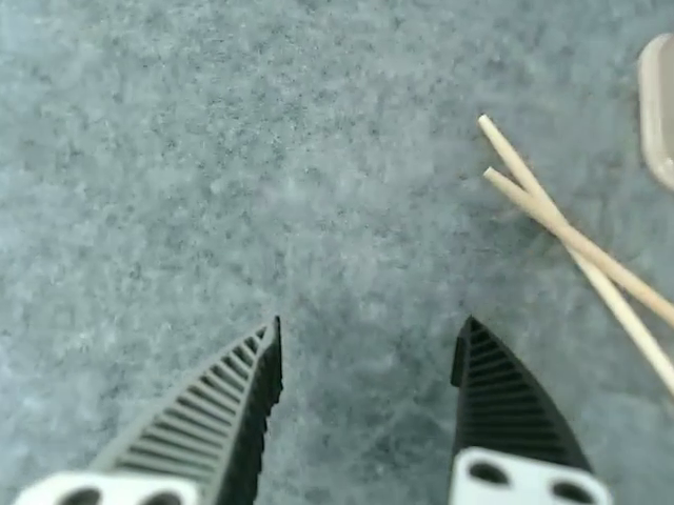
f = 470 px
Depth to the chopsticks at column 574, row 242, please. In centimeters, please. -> It's roughly 15.6 centimeters from the lens.
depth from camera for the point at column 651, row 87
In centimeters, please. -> Close to 16.4 centimeters.
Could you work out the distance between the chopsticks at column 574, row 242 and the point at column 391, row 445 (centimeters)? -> Around 8.8 centimeters.
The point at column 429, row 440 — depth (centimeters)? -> The depth is 14.8 centimeters.
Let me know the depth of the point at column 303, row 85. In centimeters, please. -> Looks like 16.6 centimeters.
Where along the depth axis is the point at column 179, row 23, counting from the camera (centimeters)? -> Maybe 16.8 centimeters.
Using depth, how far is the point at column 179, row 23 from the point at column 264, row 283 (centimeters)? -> That's roughly 9.7 centimeters.
